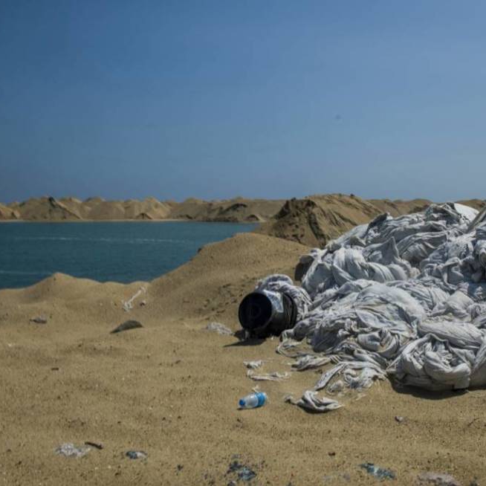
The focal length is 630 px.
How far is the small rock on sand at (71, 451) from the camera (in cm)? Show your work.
Opposite edges: (56, 448), (89, 451)
True size ≈ 22.9 cm
Size in pixels = √((89 − 56)² + (451 − 448)²) = 33 px
Distance = focal length × true size / size in pixels = 630 × 22.9 / 33 = 437.2 cm
